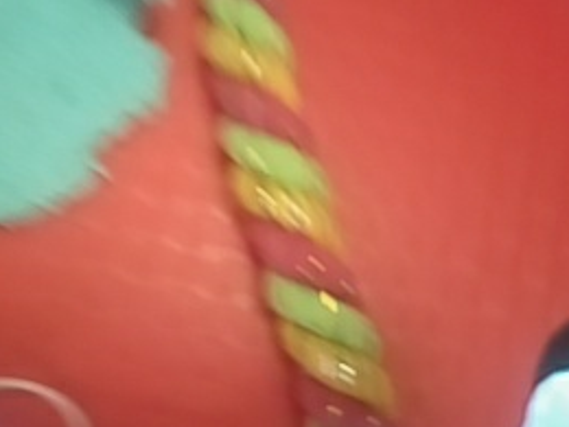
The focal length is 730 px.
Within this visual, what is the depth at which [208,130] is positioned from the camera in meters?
0.153

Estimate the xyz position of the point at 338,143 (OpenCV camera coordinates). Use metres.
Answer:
(0.012, -0.015, 0.156)

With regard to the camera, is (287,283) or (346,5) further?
(346,5)

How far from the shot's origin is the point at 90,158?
0.147m

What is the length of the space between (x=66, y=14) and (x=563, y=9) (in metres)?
0.114

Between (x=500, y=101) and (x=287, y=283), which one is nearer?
(x=287, y=283)

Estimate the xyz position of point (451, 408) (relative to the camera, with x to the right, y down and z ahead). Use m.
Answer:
(0.034, 0.039, 0.148)

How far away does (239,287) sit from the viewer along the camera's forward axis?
0.147m

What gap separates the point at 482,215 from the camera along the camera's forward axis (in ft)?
0.516

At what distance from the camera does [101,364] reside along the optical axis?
0.141 m

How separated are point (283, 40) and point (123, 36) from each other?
34 millimetres

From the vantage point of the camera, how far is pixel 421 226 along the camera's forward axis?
0.509 feet

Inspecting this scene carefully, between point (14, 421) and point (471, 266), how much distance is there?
9.7 cm

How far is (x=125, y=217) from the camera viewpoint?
0.484ft

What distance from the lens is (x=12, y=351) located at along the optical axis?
0.139m

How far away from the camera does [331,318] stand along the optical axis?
0.445ft

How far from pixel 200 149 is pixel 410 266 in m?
0.050

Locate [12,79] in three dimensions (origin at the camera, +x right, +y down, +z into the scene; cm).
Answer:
(-5.5, -2.7, 14.3)

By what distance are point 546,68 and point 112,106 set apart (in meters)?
0.098
